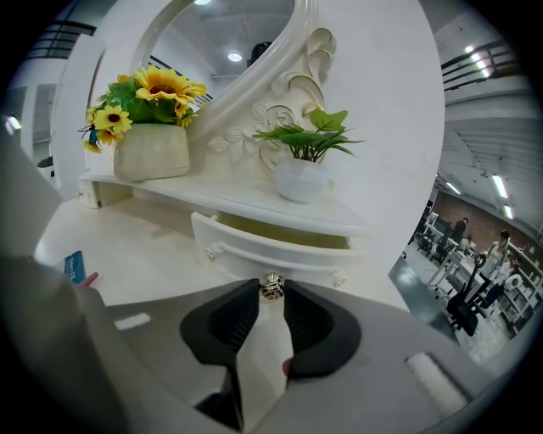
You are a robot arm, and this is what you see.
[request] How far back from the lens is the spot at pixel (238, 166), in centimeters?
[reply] I'd say 22.0 cm.
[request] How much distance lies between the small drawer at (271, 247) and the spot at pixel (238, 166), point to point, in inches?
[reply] Straight line: 7.0 in.
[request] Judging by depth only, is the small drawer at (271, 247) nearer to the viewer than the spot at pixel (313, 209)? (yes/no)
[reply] yes
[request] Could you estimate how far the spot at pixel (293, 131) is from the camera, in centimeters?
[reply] It's about 9.9 cm away.
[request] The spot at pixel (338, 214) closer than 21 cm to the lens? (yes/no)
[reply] yes
